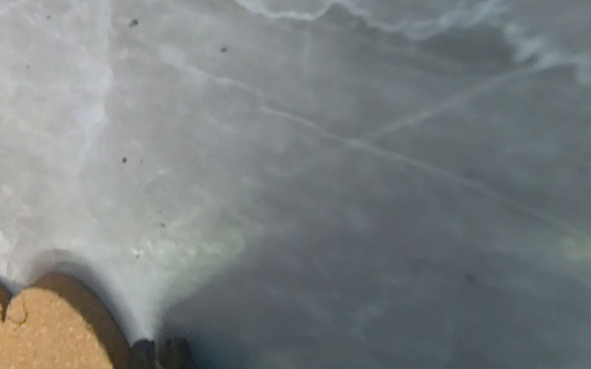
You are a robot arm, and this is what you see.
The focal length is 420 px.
<question>Which is at less depth: the surface at (127, 235) or the surface at (457, 20)?
Options: the surface at (127, 235) | the surface at (457, 20)</question>
<answer>the surface at (457, 20)</answer>
<question>Tell me the distance from the viewpoint to the surface at (331, 6).
Options: 0.111 m | 0.173 m | 0.071 m</question>
<answer>0.071 m</answer>
<question>What depth does the camera see the surface at (86, 142) at?
Options: 0.195 m | 0.041 m | 0.089 m | 0.018 m</question>
<answer>0.089 m</answer>
<question>distance from camera to the surface at (407, 196)?
Options: 0.045 m | 0.133 m | 0.078 m</question>
<answer>0.078 m</answer>
<question>How far would I have to move to get from the surface at (150, 23) to the surface at (127, 235) in a straight line?
Options: 0.097 m | 0.046 m | 0.206 m</question>
<answer>0.046 m</answer>
<question>Range to the surface at (150, 23)?
Options: 0.078 m | 0.149 m</question>
<answer>0.078 m</answer>
